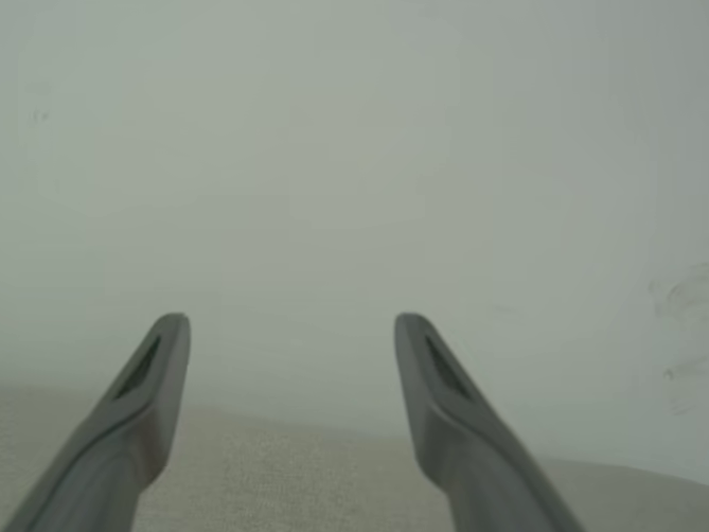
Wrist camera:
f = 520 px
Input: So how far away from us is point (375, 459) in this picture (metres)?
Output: That's 0.413 m.
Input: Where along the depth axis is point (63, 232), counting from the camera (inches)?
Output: Its depth is about 23.9 in.
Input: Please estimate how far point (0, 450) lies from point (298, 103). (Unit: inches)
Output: They're about 16.8 in apart.
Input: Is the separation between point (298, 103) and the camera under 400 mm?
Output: no
